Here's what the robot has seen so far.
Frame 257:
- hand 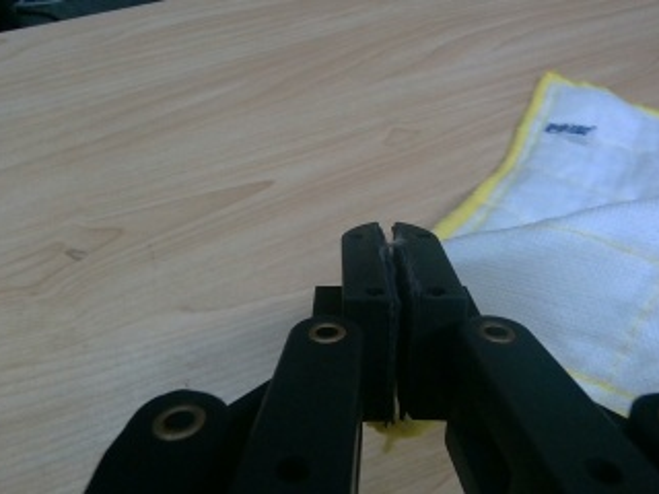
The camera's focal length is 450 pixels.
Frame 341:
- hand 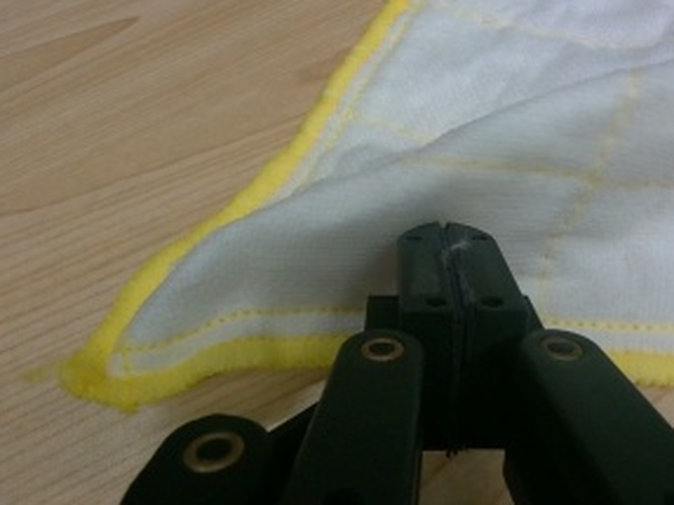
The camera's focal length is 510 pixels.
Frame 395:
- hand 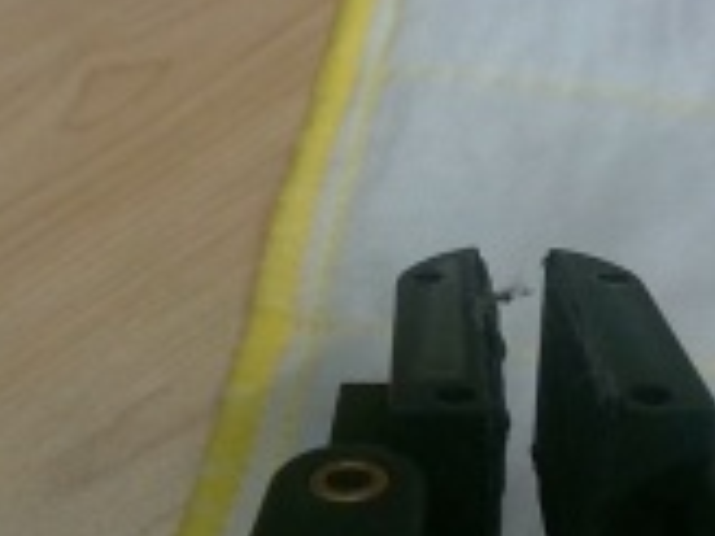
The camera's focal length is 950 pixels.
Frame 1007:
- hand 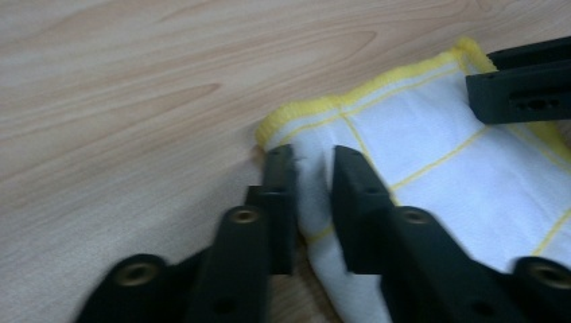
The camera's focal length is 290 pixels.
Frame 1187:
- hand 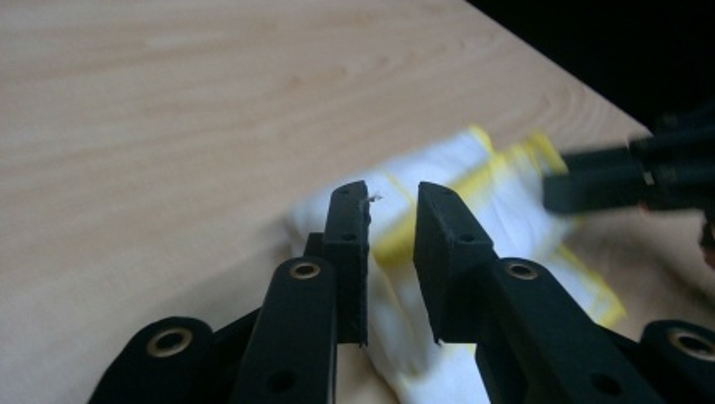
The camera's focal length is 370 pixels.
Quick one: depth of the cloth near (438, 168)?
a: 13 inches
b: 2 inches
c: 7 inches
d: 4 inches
c
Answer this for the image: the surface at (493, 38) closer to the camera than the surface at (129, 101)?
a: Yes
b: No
b
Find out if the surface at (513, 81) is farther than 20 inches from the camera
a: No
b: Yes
a
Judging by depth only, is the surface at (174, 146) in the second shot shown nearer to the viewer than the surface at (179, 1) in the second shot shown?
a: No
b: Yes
b
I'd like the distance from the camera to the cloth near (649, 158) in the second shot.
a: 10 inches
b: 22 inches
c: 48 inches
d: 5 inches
d
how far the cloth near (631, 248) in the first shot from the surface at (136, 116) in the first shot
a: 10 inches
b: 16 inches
a
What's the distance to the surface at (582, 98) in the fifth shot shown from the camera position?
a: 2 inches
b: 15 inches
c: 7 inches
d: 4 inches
b
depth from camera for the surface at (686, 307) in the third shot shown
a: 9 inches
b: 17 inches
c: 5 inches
c
